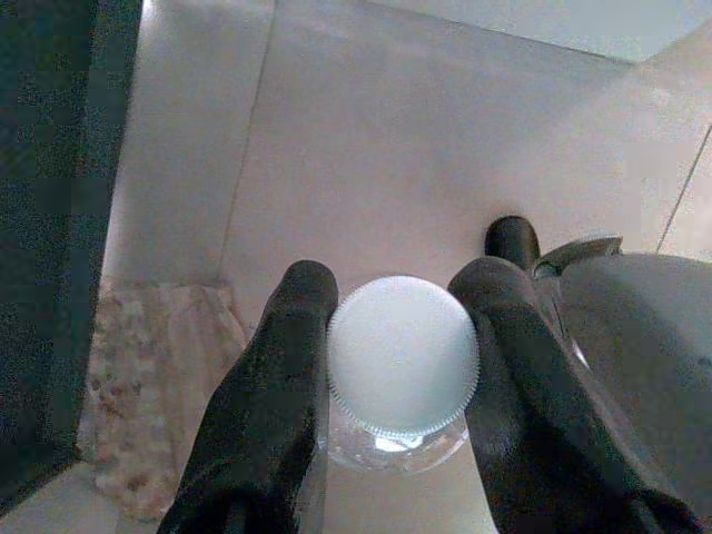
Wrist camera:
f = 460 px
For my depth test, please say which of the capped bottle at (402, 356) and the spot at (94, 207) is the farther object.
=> The spot at (94, 207).
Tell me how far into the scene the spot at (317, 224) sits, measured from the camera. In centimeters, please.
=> Approximately 63.9 cm.
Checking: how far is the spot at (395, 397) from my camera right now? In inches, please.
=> Approximately 3.1 in.
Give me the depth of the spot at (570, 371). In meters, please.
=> Approximately 0.064 m.
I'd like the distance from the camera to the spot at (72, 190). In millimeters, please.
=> Approximately 637 mm.
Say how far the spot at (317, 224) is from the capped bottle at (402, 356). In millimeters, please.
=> Approximately 568 mm.
